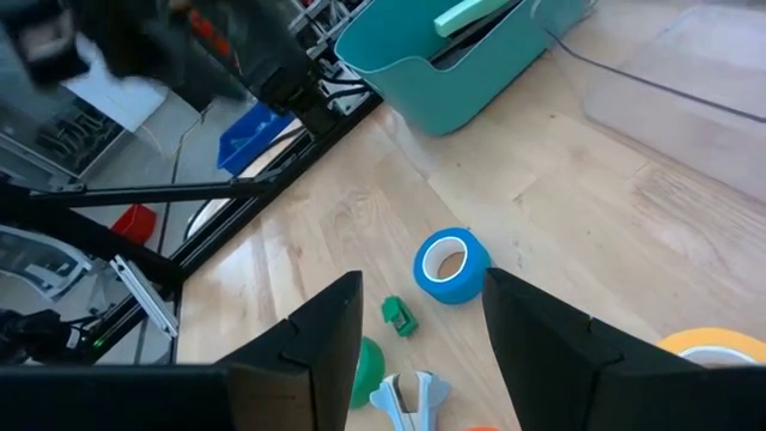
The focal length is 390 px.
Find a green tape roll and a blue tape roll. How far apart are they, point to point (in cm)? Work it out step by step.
Green tape roll: at (371, 365), depth: about 32.2 cm
Blue tape roll: at (453, 289), depth: about 30.9 cm
Gap in the image plane: about 9.3 cm
Depth gap = 32.2 - 30.9 = 1.3 cm
Total distance = sqrt(gap in the image plane^2 + depth gap^2) = sqrt(9.3^2 + 1.3^2) = 9.4 cm
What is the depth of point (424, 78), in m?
0.38
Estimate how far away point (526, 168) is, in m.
0.36
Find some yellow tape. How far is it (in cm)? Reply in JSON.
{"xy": [698, 339], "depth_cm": 20.2}
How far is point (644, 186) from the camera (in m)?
0.29
